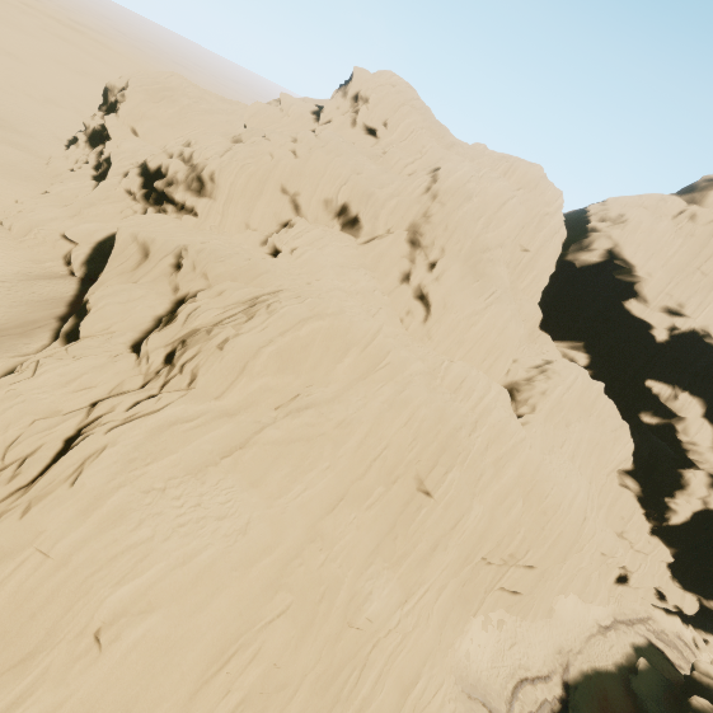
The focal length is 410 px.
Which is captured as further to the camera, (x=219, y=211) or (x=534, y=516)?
(x=219, y=211)

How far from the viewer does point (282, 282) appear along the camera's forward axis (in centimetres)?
2577

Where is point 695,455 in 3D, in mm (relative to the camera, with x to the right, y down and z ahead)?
(30911, 9000, 35979)

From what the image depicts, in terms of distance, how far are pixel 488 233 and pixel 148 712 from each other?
37883 millimetres

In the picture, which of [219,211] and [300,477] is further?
[219,211]

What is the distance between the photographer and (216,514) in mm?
14311

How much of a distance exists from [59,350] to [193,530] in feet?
41.5

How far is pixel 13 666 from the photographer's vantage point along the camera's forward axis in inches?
457

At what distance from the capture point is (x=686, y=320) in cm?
3960

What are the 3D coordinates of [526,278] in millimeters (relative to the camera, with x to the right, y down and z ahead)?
(18481, -8410, 43374)

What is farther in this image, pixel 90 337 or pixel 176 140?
pixel 176 140

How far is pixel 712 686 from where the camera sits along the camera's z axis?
2828 centimetres

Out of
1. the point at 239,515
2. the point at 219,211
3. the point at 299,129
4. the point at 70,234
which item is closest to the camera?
the point at 239,515

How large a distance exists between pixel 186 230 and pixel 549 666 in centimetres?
4146

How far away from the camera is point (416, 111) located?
138 feet

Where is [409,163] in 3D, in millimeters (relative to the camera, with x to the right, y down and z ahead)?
(5051, -18099, 37874)

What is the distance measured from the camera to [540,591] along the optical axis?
101 feet

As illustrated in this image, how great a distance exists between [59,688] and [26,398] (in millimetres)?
10702

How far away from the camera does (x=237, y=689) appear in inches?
599

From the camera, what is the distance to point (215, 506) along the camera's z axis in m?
14.5

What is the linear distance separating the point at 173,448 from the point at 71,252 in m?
29.3

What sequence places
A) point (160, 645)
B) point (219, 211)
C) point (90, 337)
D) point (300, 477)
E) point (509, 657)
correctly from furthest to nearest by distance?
point (219, 211)
point (509, 657)
point (90, 337)
point (300, 477)
point (160, 645)

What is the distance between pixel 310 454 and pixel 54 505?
9.31 meters
